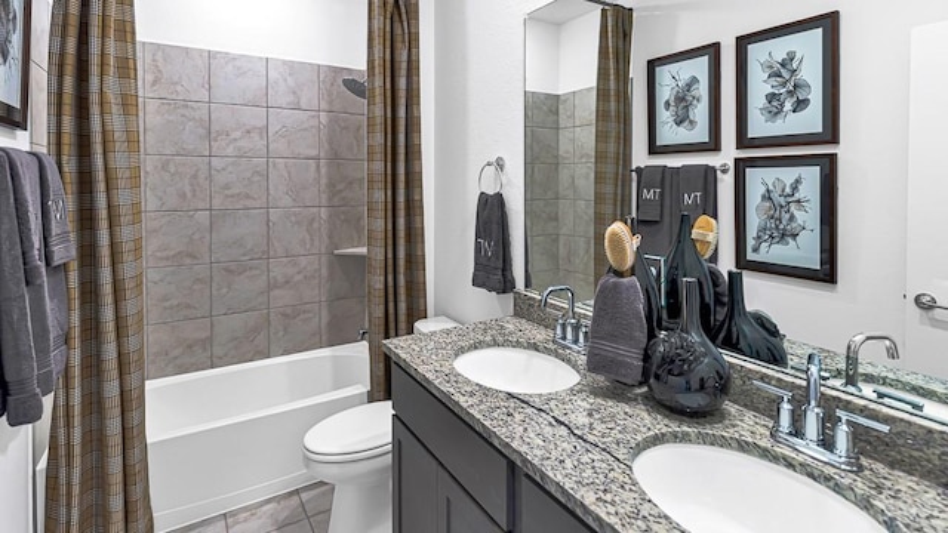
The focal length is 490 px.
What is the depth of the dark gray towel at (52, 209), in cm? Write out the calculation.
Opposite edges: (46, 153), (61, 265)
True span ≈ 29.9 cm
Span in the image = √((61 - 46)² + (265 - 153)²) = 113 px
Depth = focal length × true span / span in the image = 490 × 29.9 / 113 = 129.7 cm
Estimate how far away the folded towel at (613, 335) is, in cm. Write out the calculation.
Opposite edges: (628, 275), (616, 381)
True span ≈ 24.1 cm
Span in the image = √((628 - 616)² + (381 - 275)²) = 107 px
Depth = focal length × true span / span in the image = 490 × 24.1 / 107 = 110.4 cm
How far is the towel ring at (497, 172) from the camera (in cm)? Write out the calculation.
Opposite edges: (497, 156), (497, 192)
True span ≈ 15.1 cm
Span in the image = 192 - 156 = 36 px
Depth = focal length × true span / span in the image = 490 × 15.1 / 36 = 205.5 cm
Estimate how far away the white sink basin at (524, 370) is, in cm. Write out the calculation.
Opposite edges: (452, 362), (580, 378)
True span ≈ 38.2 cm
Span in the image = √((580 - 452)² + (378 - 362)²) = 129 px
Depth = focal length × true span / span in the image = 490 × 38.2 / 129 = 145.1 cm
